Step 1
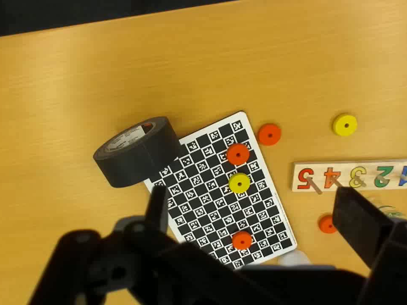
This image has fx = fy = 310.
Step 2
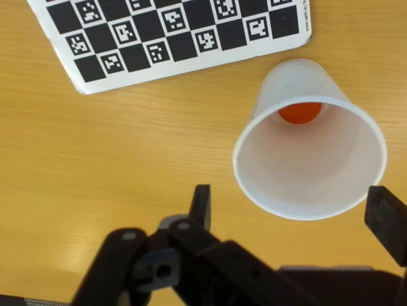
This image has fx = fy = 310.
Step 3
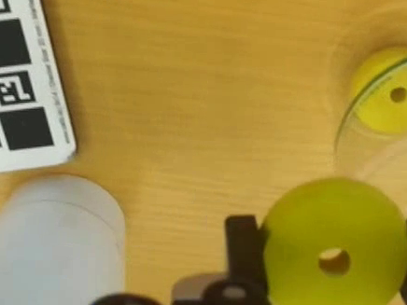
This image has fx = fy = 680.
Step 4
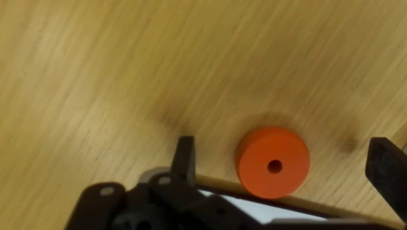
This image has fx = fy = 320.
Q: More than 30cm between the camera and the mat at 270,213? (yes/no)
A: No.
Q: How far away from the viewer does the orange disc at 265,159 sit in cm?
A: Approximately 15.6cm.
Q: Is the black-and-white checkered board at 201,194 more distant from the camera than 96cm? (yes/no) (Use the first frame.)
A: No.
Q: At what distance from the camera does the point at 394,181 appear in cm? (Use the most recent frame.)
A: Approximately 13.2cm.
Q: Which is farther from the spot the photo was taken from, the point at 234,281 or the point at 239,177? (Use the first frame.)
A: The point at 239,177.
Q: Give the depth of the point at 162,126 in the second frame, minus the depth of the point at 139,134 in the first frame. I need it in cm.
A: -16.2cm.
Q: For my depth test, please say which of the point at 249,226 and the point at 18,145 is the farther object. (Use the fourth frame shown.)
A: The point at 18,145.
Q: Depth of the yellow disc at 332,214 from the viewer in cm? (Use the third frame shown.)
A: Approximately 15.7cm.
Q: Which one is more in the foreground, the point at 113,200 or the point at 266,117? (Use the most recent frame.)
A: The point at 113,200.
